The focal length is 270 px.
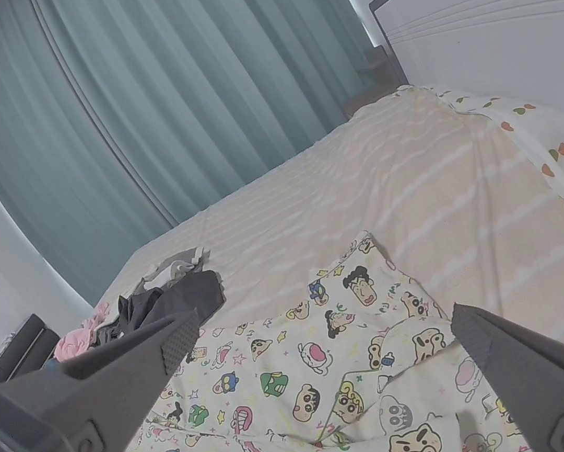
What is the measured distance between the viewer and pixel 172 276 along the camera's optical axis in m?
0.812

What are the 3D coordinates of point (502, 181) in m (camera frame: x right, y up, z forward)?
(0.316, 0.054, 0.309)

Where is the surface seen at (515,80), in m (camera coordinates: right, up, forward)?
(0.500, 0.296, 0.392)

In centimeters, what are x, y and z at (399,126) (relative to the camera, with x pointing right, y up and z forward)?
(29.2, 24.3, 60.2)

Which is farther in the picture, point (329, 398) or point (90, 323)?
point (90, 323)

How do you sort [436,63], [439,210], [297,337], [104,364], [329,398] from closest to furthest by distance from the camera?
[104,364] < [329,398] < [439,210] < [297,337] < [436,63]

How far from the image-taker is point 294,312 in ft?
1.507

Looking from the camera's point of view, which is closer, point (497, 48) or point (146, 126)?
point (497, 48)

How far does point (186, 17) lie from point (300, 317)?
162.5 cm

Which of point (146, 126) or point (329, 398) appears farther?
point (146, 126)

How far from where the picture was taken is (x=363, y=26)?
122.4 cm

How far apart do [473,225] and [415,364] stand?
0.197 meters

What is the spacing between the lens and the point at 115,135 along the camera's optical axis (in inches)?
62.57

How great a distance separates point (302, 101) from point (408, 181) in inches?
48.58

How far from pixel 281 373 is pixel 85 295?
8.994 ft

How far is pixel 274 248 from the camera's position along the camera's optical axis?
72.8 cm

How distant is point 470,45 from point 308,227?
62.9cm

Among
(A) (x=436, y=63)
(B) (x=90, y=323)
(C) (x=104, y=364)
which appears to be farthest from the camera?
(B) (x=90, y=323)

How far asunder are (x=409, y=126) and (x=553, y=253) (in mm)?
440

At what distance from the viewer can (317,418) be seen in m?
0.308

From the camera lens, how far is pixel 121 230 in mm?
1951

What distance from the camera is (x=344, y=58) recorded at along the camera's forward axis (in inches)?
54.01

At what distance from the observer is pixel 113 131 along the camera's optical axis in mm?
1576
